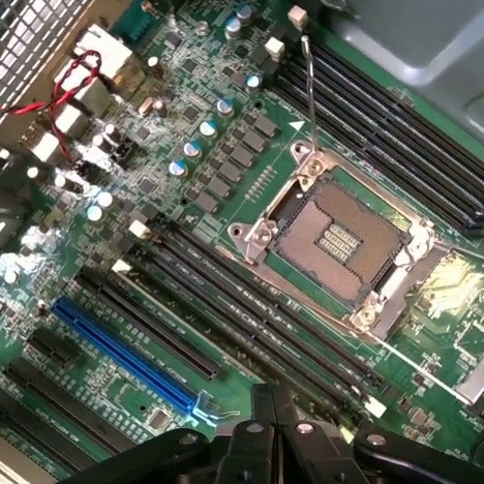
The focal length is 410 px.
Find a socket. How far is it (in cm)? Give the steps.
Location: (343, 242)
Endpoints: (298, 213), (383, 274)
Size in pixels = sqrt((383 - 298)**2 + (274 - 213)**2) = 105 px
True size ~ 5.6 cm
Depth = focal length * true size / size in pixels = 410 * 5.6 / 105 = 21.9 cm
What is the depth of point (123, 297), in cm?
21.7
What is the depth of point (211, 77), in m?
0.23
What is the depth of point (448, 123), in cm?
22.4
